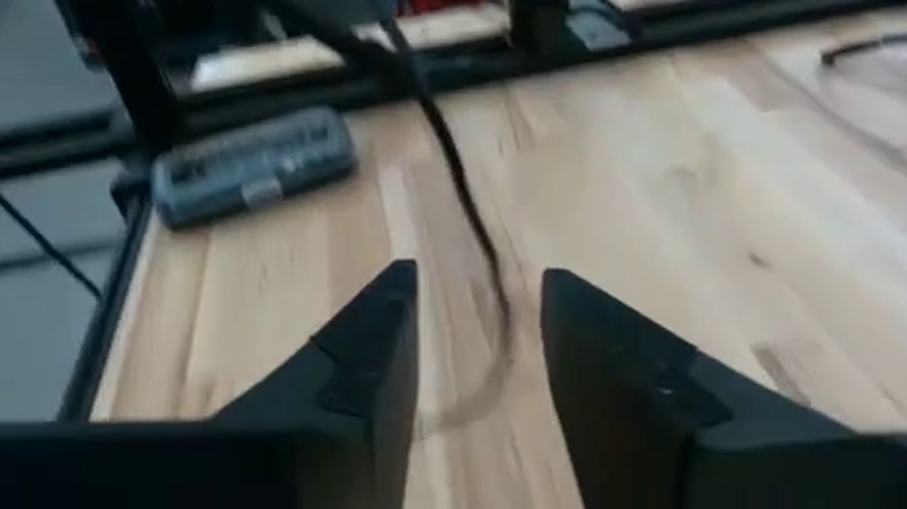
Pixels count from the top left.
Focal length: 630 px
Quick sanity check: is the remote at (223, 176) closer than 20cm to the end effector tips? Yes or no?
No.

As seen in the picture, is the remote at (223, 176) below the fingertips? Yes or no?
No.

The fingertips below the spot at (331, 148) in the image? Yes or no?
Yes.

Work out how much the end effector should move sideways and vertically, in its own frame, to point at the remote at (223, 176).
16.2cm left, 10.6cm down.

